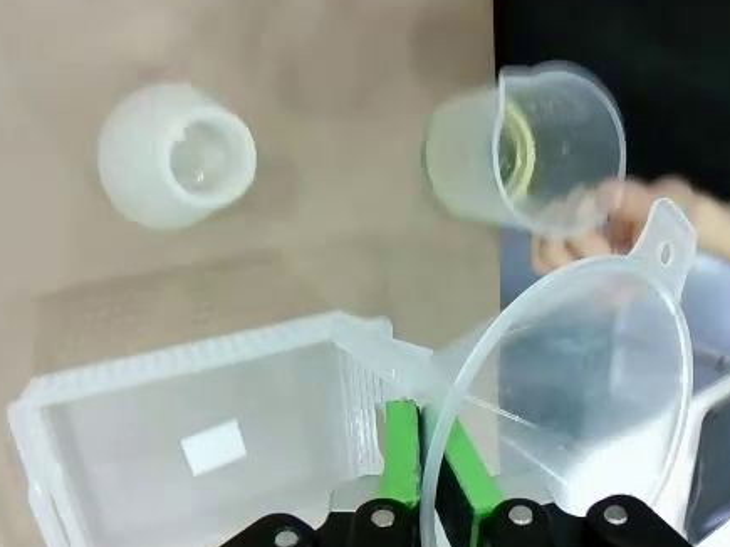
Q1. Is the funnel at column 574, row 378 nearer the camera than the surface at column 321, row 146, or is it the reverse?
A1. The funnel at column 574, row 378.

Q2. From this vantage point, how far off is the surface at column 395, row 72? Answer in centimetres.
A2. ~50.3 cm.

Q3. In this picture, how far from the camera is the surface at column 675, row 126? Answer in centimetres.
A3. ~45.4 cm.

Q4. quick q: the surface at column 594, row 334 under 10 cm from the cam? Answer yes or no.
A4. No.

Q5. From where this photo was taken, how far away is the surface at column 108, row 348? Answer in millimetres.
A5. ~442 mm.

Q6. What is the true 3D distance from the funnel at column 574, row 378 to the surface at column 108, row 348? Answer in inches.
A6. ~14.8 in.

